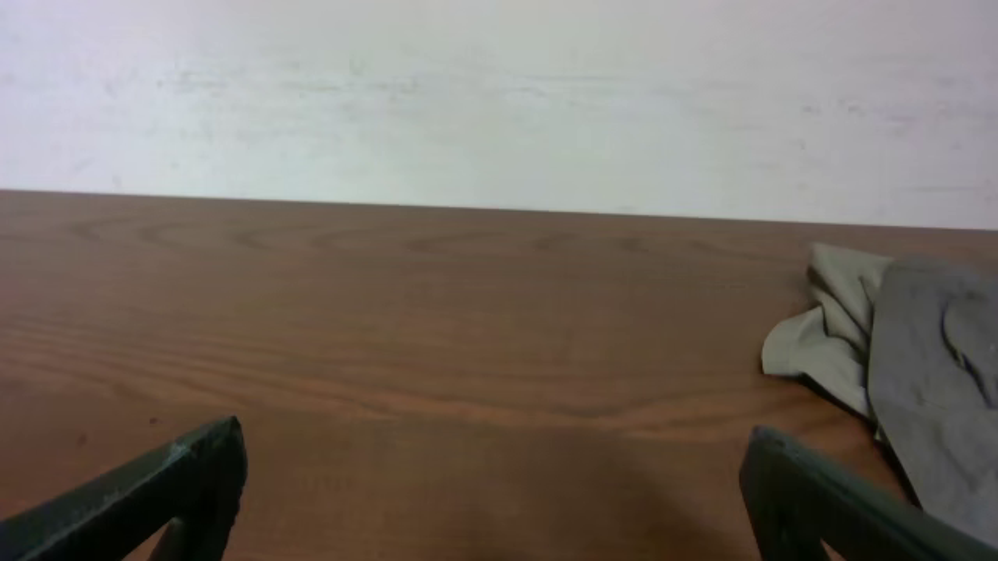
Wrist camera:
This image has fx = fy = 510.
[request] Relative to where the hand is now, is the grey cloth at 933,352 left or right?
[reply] Right
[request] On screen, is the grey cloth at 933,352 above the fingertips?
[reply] Yes
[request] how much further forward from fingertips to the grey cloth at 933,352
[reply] 0.184 m
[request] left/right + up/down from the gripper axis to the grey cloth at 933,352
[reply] 0.261 m to the right, 0.094 m down
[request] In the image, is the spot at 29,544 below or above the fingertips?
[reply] Below
